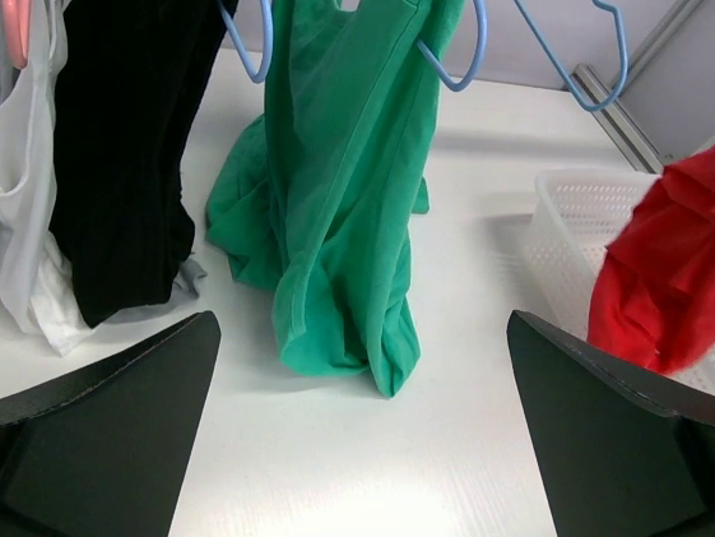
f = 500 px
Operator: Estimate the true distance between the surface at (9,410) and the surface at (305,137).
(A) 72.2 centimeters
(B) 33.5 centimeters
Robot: B
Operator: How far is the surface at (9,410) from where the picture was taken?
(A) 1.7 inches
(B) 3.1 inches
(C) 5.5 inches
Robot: B
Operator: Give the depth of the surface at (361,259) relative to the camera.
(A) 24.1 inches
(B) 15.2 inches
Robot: B
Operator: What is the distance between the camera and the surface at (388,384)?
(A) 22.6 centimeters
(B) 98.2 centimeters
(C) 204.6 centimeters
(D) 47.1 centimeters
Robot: D
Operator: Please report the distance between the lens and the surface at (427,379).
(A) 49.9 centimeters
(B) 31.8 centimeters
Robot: A
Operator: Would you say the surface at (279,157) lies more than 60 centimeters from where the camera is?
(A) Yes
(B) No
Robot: B
